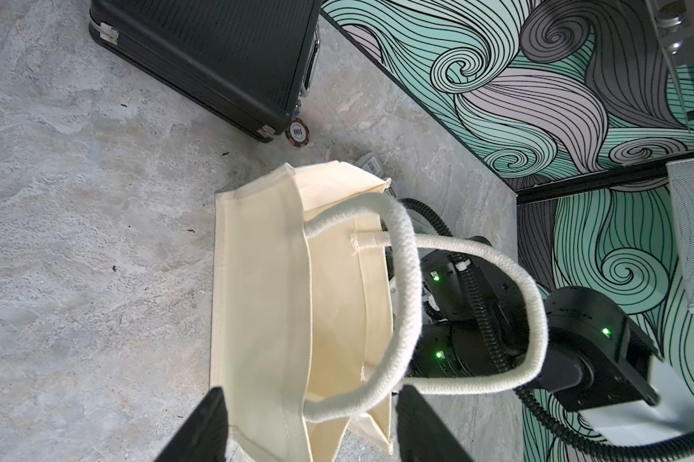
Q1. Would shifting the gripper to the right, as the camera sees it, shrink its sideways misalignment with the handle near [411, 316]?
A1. Yes.

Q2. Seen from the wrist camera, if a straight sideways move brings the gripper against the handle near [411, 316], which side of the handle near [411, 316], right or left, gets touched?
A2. Left.

